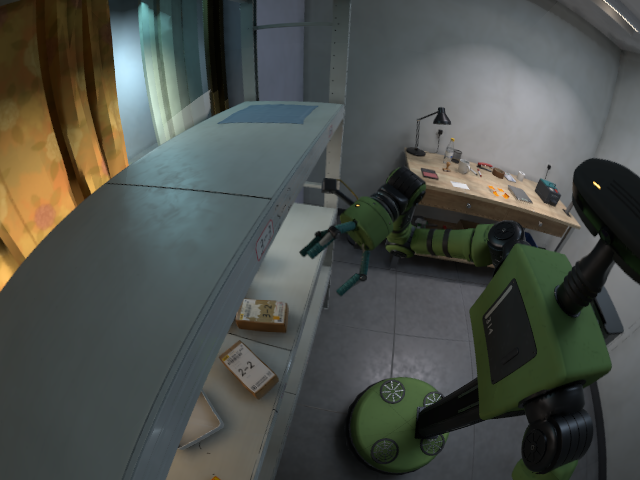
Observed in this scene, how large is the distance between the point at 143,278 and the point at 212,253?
0.084 metres

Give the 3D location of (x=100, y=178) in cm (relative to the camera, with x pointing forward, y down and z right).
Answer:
(41.5, -14.3, -51.1)

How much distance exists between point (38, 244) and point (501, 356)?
856 millimetres

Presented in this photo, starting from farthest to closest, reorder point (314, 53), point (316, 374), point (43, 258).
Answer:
point (314, 53) → point (316, 374) → point (43, 258)

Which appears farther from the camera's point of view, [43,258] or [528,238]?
[528,238]

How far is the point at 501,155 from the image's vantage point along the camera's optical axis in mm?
1747

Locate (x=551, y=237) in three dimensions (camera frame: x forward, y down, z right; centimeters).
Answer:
(206.7, -2.9, 272.5)

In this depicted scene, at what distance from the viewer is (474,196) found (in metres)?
1.420

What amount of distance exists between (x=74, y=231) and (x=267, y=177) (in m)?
0.351

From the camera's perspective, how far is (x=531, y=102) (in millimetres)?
1348

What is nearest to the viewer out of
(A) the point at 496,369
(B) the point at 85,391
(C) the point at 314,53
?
(B) the point at 85,391

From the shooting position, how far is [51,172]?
0.896 feet

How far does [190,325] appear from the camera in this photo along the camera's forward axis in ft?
0.616

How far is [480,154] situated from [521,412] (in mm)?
2143

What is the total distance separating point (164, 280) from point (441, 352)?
5.770 ft

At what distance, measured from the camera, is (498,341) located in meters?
0.354

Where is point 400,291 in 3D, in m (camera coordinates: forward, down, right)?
(1.877, 0.405, 0.633)

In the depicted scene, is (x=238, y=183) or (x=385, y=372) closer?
(x=238, y=183)

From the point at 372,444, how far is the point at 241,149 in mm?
1280

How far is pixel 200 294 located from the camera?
0.213m

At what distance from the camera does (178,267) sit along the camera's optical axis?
0.236m

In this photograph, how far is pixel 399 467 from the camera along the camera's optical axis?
784mm

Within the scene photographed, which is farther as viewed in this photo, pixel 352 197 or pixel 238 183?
pixel 352 197
